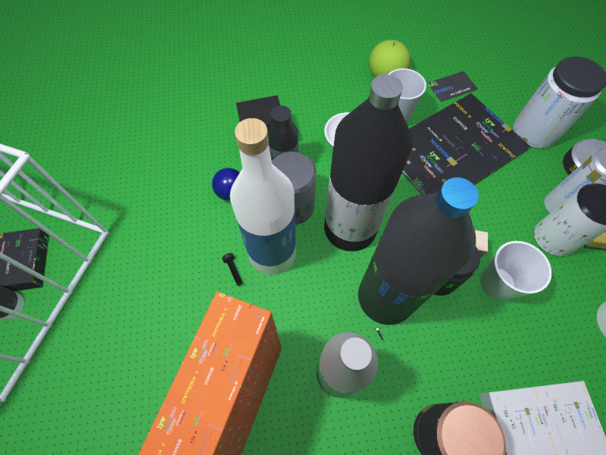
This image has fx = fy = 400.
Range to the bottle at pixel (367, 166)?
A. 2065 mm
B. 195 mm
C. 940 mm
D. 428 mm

D. 428 mm

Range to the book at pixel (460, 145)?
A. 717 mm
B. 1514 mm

A. 717 mm

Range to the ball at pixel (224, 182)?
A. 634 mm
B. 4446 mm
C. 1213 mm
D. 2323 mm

A. 634 mm

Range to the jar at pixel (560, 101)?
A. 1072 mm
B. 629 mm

B. 629 mm

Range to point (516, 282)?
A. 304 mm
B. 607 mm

B. 607 mm

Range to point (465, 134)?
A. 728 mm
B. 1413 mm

A. 728 mm

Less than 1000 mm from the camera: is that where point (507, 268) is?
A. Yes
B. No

A. Yes

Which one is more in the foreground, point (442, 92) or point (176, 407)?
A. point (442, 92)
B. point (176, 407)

B. point (176, 407)

